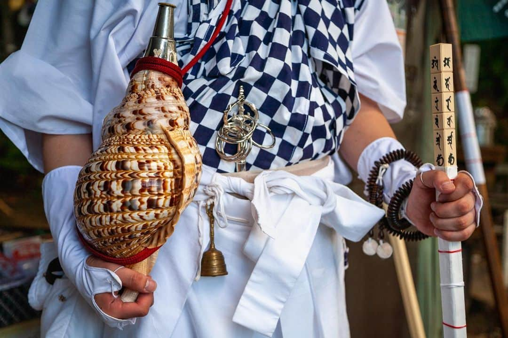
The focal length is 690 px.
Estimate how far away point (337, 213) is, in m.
1.043
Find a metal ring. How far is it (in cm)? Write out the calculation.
Pixel: (237, 131)
Opposite edges: (218, 136), (257, 125)
Span in the image = √((257 - 218)² + (136 - 125)²) = 41 px
Actual span ≈ 5.8 cm
Depth = focal length × actual span / span in the image = 690 × 5.8 / 41 = 97.6 cm
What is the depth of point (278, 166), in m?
1.040
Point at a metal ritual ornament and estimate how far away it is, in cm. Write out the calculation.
Pixel: (240, 131)
Opposite edges: (236, 171), (242, 87)
Span in the image = √((242 - 236)² + (171 - 87)²) = 84 px
Actual span ≈ 12.2 cm
Depth = focal length × actual span / span in the image = 690 × 12.2 / 84 = 100.2 cm
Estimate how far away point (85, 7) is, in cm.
101.8
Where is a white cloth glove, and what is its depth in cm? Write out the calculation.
Pixel: (72, 243)
Opposite edges: (48, 173), (112, 326)
Span in the image = √((112 - 48)² + (326 - 173)²) = 166 px
Actual span ≈ 22.9 cm
Depth = focal length × actual span / span in the image = 690 × 22.9 / 166 = 95.2 cm
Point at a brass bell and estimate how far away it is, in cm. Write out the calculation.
Pixel: (212, 253)
Opposite edges: (210, 203), (214, 276)
Span in the image = √((214 - 210)² + (276 - 203)²) = 73 px
Actual span ≈ 10.2 cm
Depth = focal length × actual span / span in the image = 690 × 10.2 / 73 = 96.4 cm
